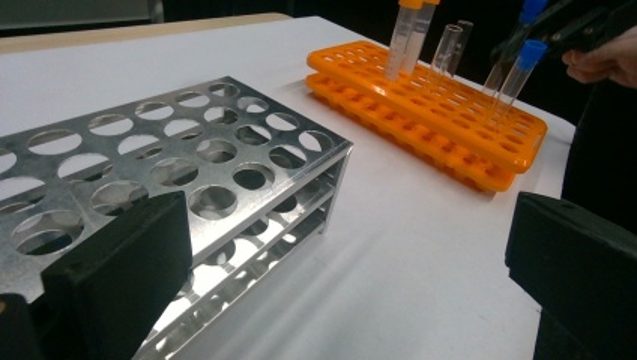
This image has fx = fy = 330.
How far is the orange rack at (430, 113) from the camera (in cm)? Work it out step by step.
True size ≈ 23.5 cm
Edge pixels: (309, 62), (531, 164)
Apparent size = √((531 - 309)² + (164 - 62)²) = 244 px
Distance from the camera = focal length × true size / apparent size = 330 × 23.5 / 244 = 31.8 cm
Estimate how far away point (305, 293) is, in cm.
18.9
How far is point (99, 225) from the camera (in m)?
0.11
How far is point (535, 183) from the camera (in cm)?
33.5
